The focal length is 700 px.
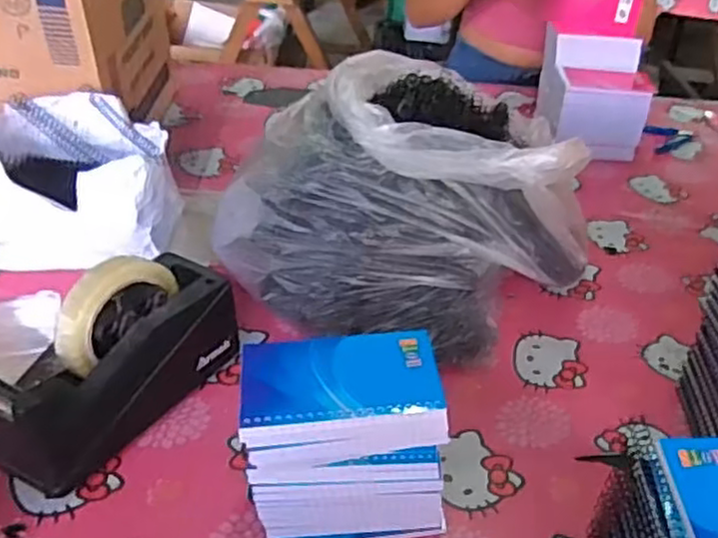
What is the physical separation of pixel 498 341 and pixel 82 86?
574 mm

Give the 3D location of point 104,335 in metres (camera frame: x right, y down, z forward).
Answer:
(-0.198, 0.055, 0.598)

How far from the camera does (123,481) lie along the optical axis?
1.945 feet

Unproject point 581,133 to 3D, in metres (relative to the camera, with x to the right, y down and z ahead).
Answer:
(0.344, -0.210, 1.046)

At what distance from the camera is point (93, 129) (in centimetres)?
88.2

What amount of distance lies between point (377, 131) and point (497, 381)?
0.866ft

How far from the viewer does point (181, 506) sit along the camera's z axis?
570 millimetres

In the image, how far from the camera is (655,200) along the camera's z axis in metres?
0.99

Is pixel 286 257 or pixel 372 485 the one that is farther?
pixel 286 257

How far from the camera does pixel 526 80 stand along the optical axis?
134.0 cm

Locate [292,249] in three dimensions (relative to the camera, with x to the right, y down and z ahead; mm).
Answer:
(-58, -18, 669)

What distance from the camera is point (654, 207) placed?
0.97 m

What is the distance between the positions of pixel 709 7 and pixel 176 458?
89.66 inches

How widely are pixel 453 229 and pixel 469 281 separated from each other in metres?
0.06

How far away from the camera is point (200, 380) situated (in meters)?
0.66

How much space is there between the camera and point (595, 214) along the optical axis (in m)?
0.97

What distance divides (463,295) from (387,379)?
0.24 meters

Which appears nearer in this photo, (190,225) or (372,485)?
(372,485)

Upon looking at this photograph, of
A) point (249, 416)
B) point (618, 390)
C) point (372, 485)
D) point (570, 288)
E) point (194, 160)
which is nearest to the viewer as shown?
point (249, 416)

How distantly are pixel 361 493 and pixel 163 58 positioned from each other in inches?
33.71

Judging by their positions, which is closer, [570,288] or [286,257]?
[286,257]

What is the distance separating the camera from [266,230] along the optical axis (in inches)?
26.70

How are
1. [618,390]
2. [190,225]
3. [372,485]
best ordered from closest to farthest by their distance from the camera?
1. [372,485]
2. [618,390]
3. [190,225]
